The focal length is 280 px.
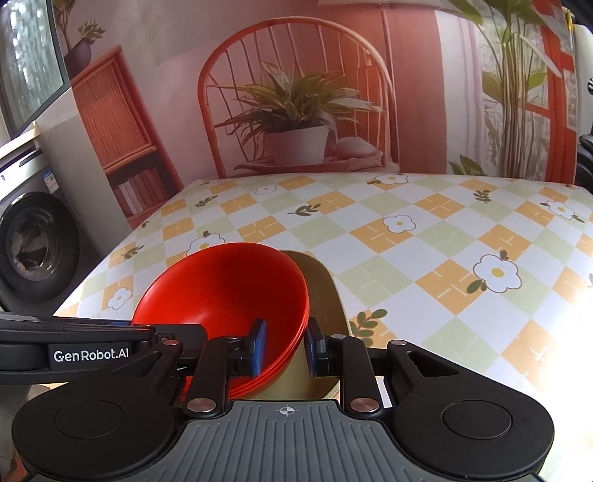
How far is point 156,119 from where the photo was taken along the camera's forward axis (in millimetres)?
555

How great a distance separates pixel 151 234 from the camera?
45.8cm

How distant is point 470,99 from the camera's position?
40.6 cm

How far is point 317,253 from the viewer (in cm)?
31.6

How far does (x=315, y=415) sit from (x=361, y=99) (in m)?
0.58

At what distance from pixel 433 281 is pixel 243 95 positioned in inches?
20.00

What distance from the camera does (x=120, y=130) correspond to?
569 millimetres

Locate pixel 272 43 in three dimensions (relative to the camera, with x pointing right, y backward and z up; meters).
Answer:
(-0.023, -0.416, 0.416)

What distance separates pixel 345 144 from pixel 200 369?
1.914ft

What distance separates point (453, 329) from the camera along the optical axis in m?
0.20

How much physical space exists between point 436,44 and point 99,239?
5.207 ft

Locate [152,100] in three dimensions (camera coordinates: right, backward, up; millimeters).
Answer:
(-306, -516, 369)

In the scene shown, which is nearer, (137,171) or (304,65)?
(304,65)

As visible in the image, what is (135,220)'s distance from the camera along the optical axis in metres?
0.74

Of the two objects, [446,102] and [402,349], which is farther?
[446,102]

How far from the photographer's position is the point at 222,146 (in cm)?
60.6

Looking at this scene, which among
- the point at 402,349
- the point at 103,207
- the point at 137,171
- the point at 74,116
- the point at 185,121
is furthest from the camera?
the point at 103,207

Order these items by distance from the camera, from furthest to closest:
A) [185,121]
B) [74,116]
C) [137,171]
1. [74,116]
2. [137,171]
3. [185,121]

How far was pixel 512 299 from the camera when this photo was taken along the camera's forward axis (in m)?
0.20

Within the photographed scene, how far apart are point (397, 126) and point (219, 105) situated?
0.39 metres

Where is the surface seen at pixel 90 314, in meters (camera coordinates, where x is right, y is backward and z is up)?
(-0.272, -0.315, -0.079)

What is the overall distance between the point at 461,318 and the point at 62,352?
0.881 feet
